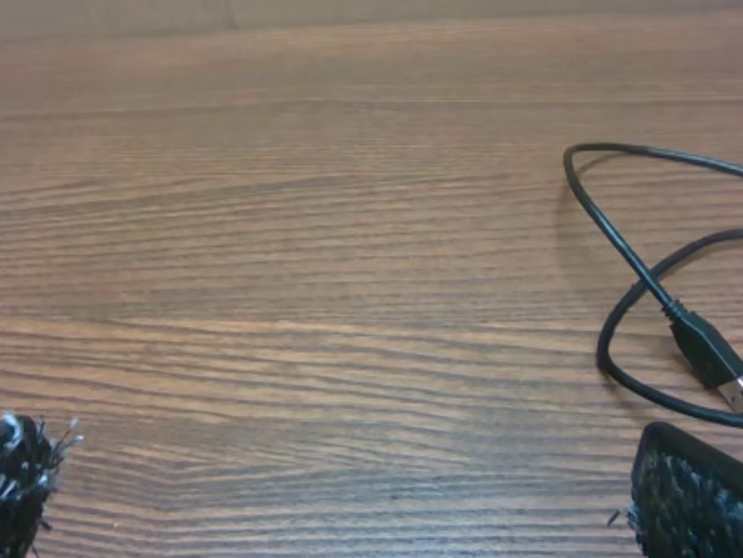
### Determine the axial distance between the fingertips and the plug at (720, 366). (in cm)
11.7 cm.

### Would a move to the left bring the gripper in line with the plug at (720, 366)? Return a boolean.
False

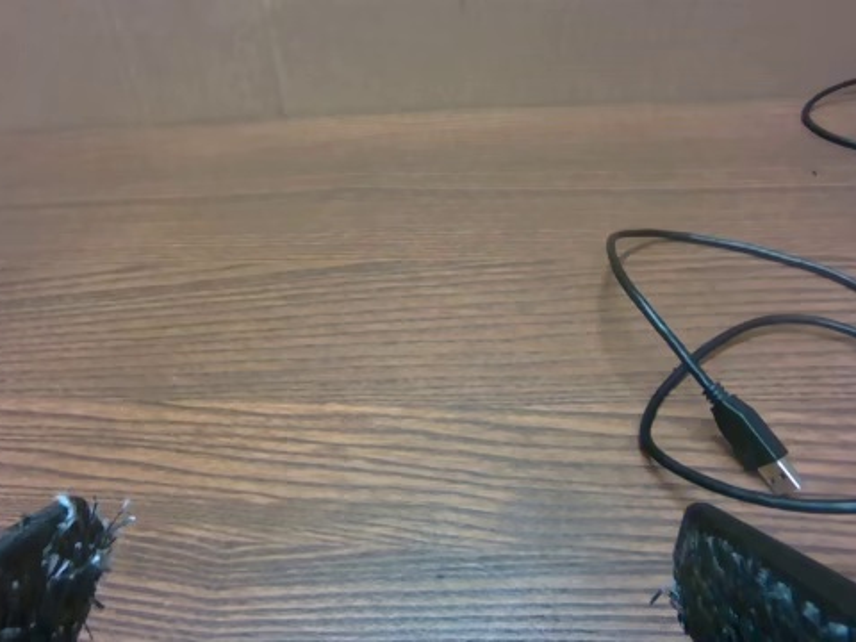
### Determine the axial distance between the fingertips and the plug. (in cm)
11.7 cm.

### Would a move to the left bring the gripper in line with the plug? Return a boolean.
False

